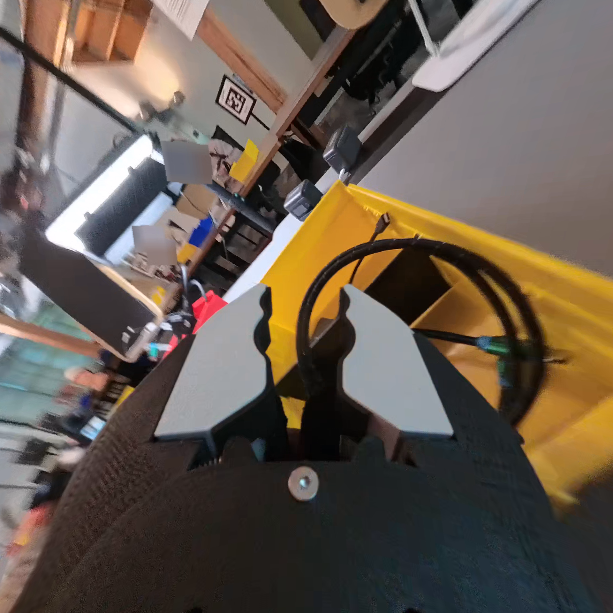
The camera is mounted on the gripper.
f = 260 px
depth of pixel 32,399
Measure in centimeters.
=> 438.0 cm
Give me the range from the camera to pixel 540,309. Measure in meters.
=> 0.134 m
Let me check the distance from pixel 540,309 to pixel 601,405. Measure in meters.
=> 0.047 m
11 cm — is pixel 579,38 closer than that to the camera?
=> no
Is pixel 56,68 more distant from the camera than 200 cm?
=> no
